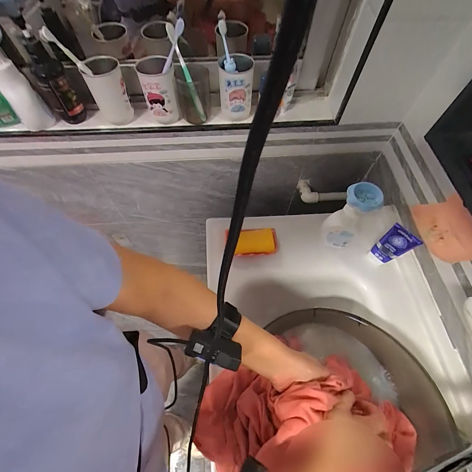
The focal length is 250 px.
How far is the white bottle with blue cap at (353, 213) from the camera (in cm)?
57.5
